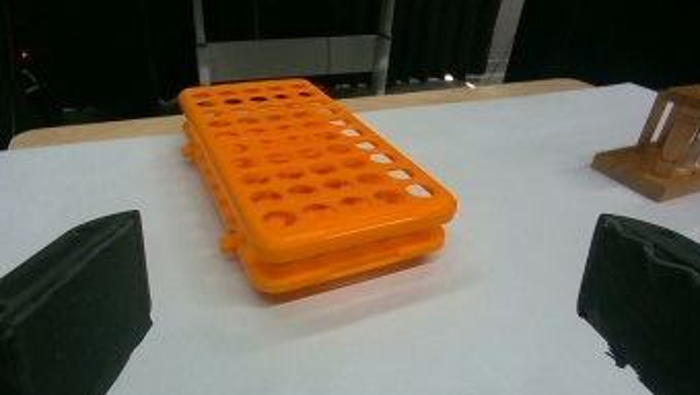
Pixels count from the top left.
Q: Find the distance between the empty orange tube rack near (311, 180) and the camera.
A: ~274 mm
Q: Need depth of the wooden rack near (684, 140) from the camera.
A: ~373 mm
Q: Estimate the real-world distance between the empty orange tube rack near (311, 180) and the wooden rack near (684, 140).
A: ~308 mm
